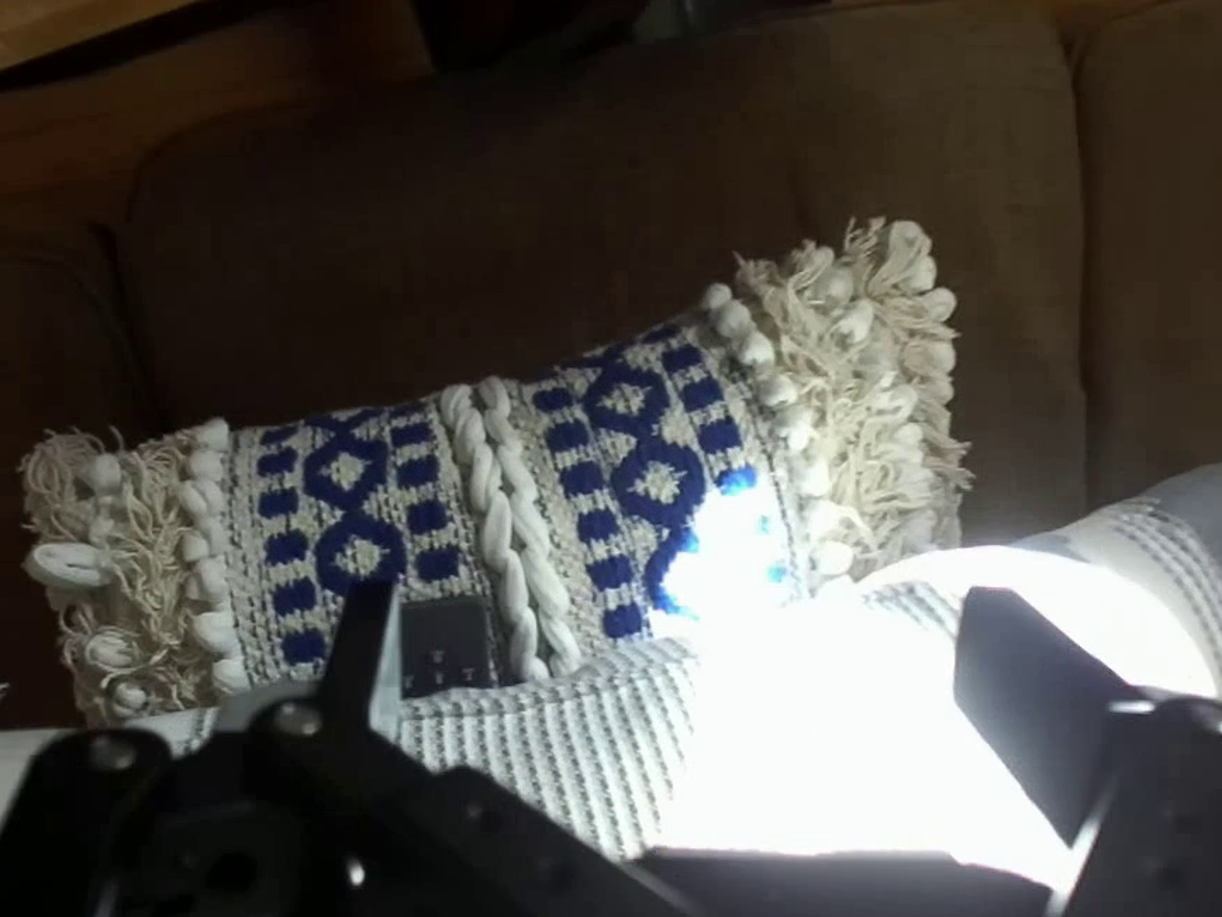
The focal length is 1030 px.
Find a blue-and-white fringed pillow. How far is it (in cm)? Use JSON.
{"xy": [660, 488], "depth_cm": 46.1}
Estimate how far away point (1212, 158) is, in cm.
59.9
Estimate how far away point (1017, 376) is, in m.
0.608
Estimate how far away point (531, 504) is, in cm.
45.7
